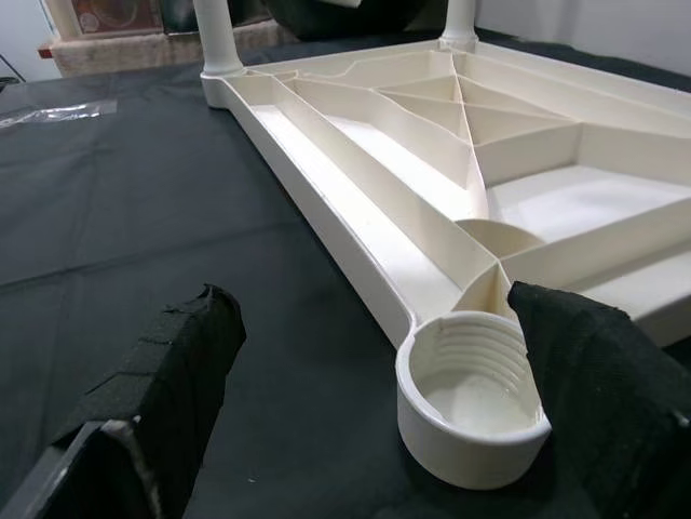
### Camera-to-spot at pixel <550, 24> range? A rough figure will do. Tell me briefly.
30 inches.

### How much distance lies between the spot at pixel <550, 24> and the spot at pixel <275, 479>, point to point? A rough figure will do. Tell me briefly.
Close to 34 inches.

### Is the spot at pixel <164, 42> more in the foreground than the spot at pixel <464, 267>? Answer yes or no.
No.

